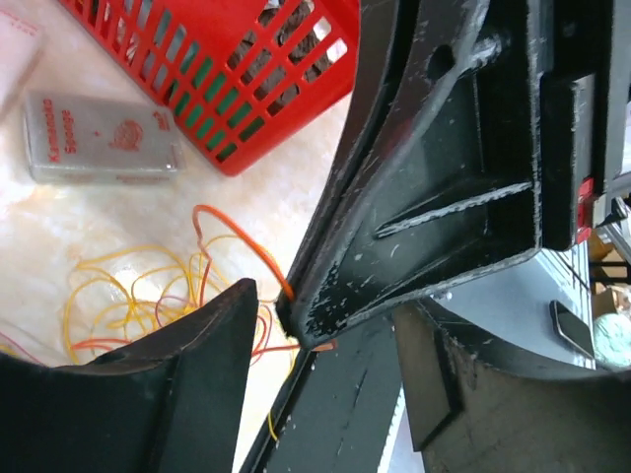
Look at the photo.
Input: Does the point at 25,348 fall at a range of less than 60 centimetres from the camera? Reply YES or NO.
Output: YES
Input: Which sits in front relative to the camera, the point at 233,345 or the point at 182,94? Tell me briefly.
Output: Should be the point at 233,345.
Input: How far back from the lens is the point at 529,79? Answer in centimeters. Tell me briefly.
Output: Looks like 9.9 centimetres.
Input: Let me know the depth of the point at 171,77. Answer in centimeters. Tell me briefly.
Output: About 33.2 centimetres from the camera.
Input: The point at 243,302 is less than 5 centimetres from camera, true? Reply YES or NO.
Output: NO
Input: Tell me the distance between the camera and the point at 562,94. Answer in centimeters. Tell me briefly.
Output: Depth: 9.8 centimetres.
